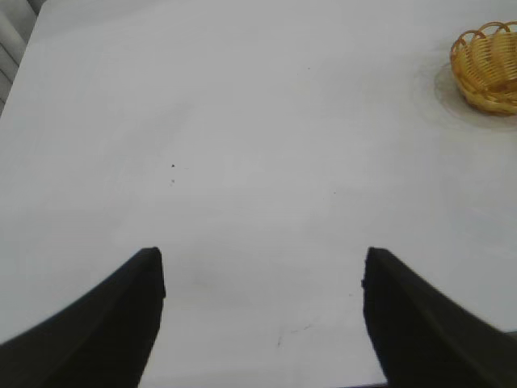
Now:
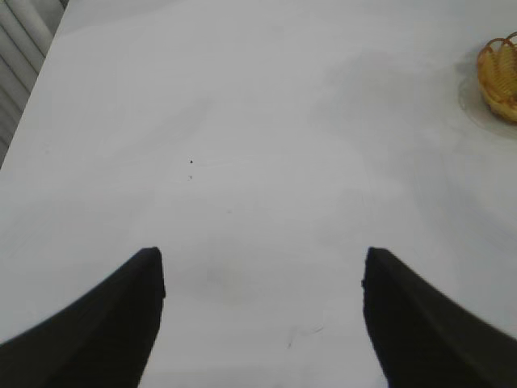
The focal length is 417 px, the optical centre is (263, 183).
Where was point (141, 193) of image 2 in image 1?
[124, 199]
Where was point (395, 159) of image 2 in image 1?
[376, 153]
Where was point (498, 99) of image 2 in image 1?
[472, 90]
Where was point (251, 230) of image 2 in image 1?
[237, 231]
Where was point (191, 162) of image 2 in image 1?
[174, 165]
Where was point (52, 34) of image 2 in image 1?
[25, 41]
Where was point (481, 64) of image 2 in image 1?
[455, 56]
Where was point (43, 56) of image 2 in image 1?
[16, 65]
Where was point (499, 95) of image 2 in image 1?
[474, 86]
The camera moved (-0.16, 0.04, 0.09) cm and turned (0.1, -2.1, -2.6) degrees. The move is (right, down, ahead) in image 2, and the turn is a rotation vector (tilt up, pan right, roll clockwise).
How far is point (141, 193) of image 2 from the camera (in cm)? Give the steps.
Same point in image 1: (124, 199)
Lens distortion: small
With the camera's turn undone = (124, 199) rotated by (-0.1, 2.1, 2.6) degrees = (140, 194)
Shift in x = 140 - 141 = -1 px, too small to triangulate
Depth by eye ≈ 41.8 cm
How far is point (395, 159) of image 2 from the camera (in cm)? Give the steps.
Same point in image 1: (376, 153)
Lens distortion: small
With the camera's turn undone = (376, 153) rotated by (-0.1, 2.1, 2.6) degrees = (394, 159)
Shift in x = 394 - 395 = -1 px, too small to triangulate
Depth by eye ≈ 42.7 cm
